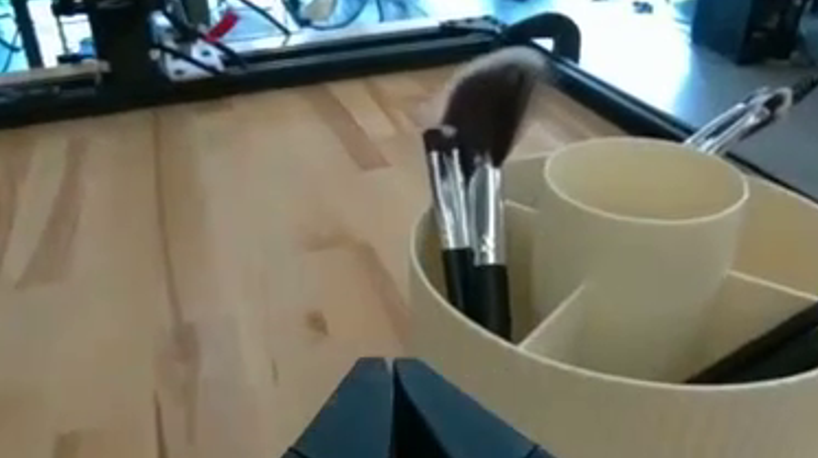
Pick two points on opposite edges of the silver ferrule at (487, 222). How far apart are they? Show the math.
Actual size ~ 3.8 cm
Opposite edges: (483, 163), (490, 263)
Apparent size = sqrt((490 - 483)**2 + (263 - 163)**2) = 100 px
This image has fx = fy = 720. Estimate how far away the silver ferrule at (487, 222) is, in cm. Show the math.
Distance = focal length * actual size / apparent size = 720 * 3.8 / 100 = 27.4 cm
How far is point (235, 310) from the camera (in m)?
0.380
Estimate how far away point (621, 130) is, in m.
0.547
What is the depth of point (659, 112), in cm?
52.3
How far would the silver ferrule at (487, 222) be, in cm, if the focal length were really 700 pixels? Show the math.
Distance = focal length * actual size / apparent size = 700 * 3.8 / 100 = 26.6 cm
